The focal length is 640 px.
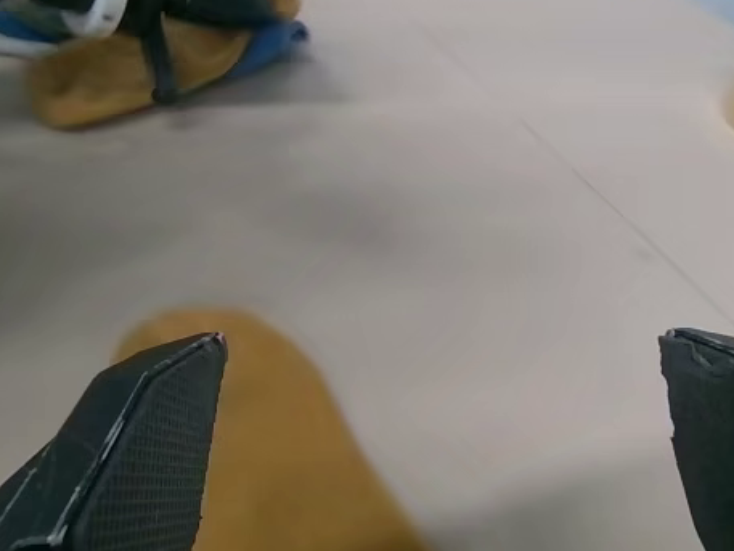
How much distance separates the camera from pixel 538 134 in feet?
1.38

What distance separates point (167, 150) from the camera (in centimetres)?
33.6

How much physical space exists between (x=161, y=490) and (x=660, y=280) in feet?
1.00

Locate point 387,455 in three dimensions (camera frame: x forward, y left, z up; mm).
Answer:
(216, -7, -62)

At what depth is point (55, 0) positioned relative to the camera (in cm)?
30.1

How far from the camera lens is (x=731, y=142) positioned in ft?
1.52

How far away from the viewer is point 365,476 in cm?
20.8

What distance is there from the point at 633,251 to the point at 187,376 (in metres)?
0.30

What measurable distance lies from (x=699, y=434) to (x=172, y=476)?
2.76 inches

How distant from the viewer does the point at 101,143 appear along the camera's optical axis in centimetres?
33.3

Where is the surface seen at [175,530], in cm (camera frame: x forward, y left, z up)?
(7.9, 2.4, -3.2)

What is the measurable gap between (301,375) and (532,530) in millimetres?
97

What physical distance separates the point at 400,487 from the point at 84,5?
26.1 centimetres

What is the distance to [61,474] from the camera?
63 mm

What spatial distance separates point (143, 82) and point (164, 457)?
328mm

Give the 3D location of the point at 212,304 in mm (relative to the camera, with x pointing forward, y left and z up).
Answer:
(260, 63, -12)

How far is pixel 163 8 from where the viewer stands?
34.3 cm

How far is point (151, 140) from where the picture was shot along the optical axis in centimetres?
34.0
